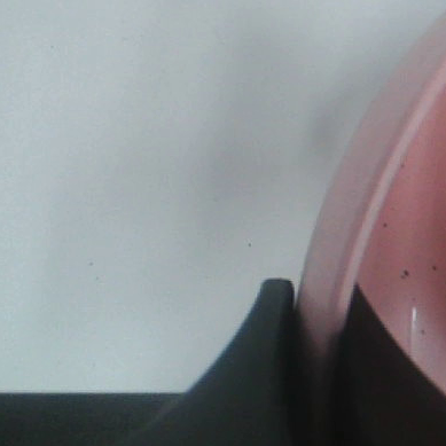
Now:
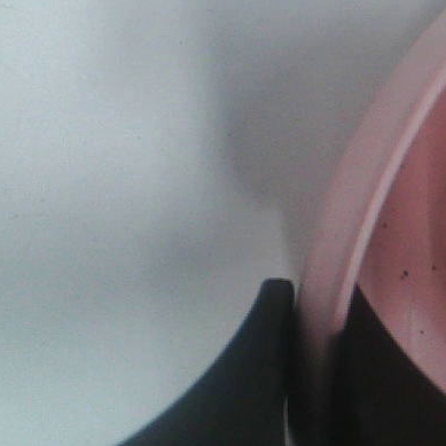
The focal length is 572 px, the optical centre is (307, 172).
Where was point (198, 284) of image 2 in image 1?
[212, 130]
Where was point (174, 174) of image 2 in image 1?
[217, 56]
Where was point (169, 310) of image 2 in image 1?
[189, 139]
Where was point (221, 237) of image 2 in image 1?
[234, 107]
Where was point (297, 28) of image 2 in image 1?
out of view
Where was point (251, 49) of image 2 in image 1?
[283, 0]
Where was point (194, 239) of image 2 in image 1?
[217, 101]
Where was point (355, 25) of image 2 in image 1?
[349, 9]
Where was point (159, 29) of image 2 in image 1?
out of view
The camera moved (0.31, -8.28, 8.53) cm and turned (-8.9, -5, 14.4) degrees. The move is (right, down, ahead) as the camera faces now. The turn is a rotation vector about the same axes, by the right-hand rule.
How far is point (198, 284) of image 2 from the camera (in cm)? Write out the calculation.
Match in image 1: (212, 130)
Lens distortion: small
Corrected for the turn = (212, 130) rotated by (8.9, 5, -14.4) degrees = (242, 60)
Parallax in y = 60 - 284 = -224 px
Pixels from centre = 60 - 172 = -112 px
Depth = (focal length × move down - pixels from centre × move ahead) / parallax = (572 × (-8.28) - (-112) × 8.53) / (-224) = (-4736.16 - (-955.36)) / (-224) = -3780.8 / (-224) = 16.9 cm
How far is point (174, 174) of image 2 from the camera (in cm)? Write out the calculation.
Match in image 1: (217, 56)
Lens distortion: small
Corrected for the turn = (217, 56) rotated by (8.9, 5, -14.4) degrees = (226, -16)
Parallax in y = -16 - 174 = -190 px
Pixels from centre = -16 - 172 = -188 px
Depth = (focal length × move down - pixels from centre × move ahead) / parallax = (572 × (-8.28) - (-188) × 8.53) / (-190) = (-4736.16 - (-1603.64)) / (-190) = -3132.52 / (-190) = 16.5 cm
